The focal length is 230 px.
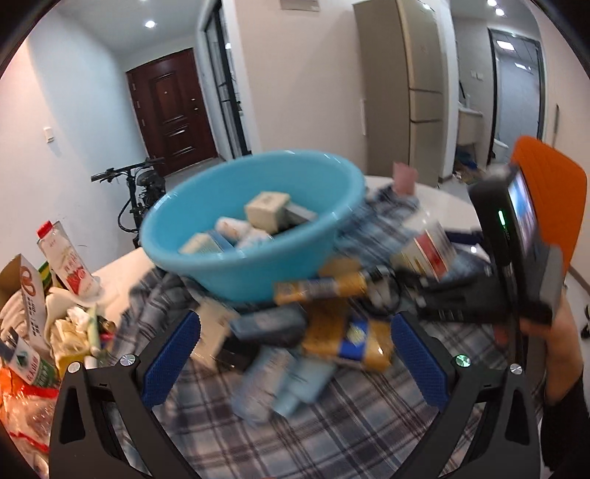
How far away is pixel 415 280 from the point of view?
189 millimetres

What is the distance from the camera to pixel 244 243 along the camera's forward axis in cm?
32.4

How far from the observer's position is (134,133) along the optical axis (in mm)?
2405

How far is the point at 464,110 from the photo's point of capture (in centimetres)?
158.6

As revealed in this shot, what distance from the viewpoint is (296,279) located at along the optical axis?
0.818 ft

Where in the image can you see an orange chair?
(553, 177)

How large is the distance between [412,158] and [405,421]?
5.703ft

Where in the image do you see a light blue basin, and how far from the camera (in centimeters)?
(250, 220), 37.6 centimeters

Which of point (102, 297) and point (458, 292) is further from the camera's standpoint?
point (102, 297)

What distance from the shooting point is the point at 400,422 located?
0.145 meters

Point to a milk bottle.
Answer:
[66, 258]

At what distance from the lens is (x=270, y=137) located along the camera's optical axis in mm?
1441

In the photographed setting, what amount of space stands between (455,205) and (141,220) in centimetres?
148.3

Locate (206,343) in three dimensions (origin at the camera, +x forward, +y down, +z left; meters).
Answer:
(0.216, 0.105, 0.095)

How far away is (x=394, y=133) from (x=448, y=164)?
2.961ft

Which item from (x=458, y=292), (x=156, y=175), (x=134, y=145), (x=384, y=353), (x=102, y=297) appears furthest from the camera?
(x=134, y=145)

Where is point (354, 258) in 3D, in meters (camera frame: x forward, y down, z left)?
(0.318, 0.018, -0.088)

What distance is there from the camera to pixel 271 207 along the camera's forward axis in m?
0.350

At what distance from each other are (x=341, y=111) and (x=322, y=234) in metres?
1.753

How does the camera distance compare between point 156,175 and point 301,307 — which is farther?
point 156,175
